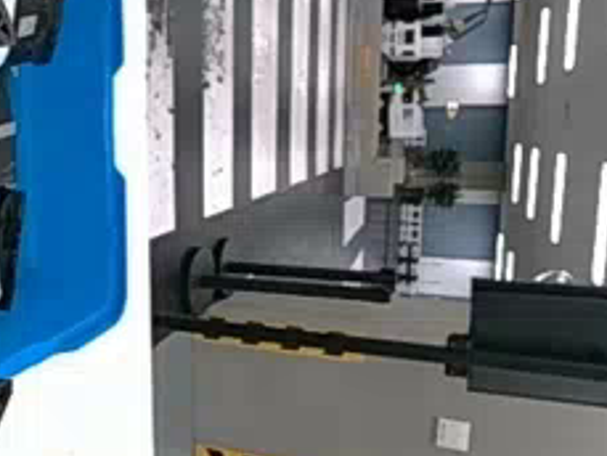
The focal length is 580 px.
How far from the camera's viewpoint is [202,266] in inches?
105.82

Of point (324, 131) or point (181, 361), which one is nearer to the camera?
point (181, 361)

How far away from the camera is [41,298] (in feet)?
1.387

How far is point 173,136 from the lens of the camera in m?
2.360

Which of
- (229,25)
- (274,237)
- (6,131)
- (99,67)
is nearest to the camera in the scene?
(6,131)

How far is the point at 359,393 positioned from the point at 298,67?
2.680m

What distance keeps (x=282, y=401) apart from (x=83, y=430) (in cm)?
216.7

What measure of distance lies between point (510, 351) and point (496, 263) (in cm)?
988.4

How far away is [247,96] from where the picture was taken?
3271 mm

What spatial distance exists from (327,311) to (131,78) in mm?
2356

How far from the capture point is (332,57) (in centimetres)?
566.8

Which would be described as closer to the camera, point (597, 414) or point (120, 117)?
point (120, 117)

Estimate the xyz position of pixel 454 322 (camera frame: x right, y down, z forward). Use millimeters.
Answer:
(687, 436, 2798)

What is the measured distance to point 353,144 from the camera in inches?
279.06

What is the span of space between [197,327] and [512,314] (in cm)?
92.9

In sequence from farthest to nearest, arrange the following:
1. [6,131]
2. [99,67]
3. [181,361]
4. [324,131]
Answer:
[324,131]
[181,361]
[99,67]
[6,131]

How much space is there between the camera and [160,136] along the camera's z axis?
7.334ft

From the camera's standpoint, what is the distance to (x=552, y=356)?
1.631 meters

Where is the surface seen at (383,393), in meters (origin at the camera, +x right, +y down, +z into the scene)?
(0.324, 0.699, 2.507)

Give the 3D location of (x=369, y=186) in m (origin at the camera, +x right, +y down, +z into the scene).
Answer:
(0.803, -0.523, 7.414)

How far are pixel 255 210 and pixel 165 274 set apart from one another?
1.265 meters

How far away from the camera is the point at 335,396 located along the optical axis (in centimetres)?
255.8

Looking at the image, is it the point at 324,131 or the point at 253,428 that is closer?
the point at 253,428
